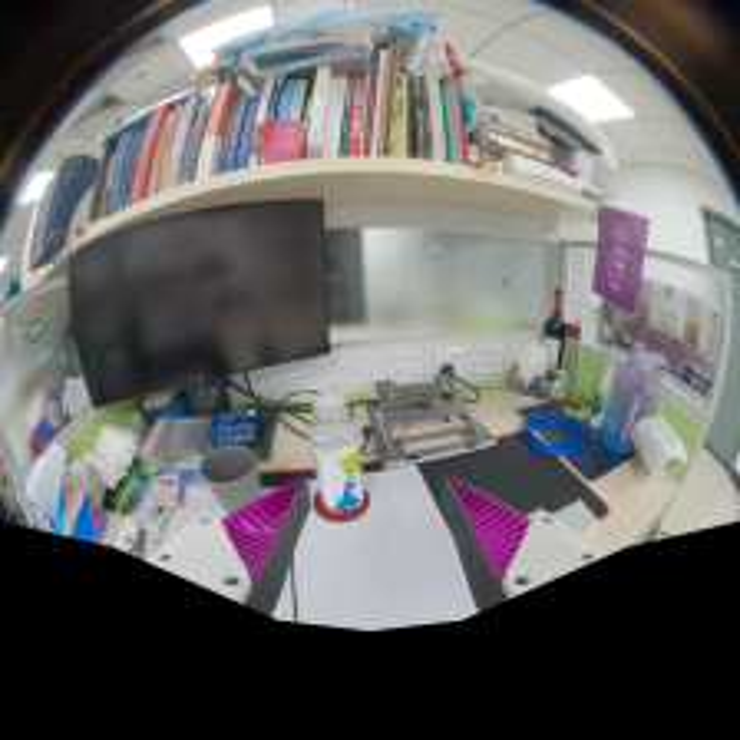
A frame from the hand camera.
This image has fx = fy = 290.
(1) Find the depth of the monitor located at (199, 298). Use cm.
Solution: Maybe 44.1 centimeters.
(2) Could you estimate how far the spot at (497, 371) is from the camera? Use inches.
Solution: Around 28.7 inches.
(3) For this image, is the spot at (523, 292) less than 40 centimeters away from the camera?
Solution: no
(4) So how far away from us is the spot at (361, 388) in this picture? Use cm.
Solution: I'd say 69.4 centimeters.
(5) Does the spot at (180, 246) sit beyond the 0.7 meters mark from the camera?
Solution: no
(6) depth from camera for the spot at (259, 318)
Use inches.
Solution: Close to 20.1 inches.
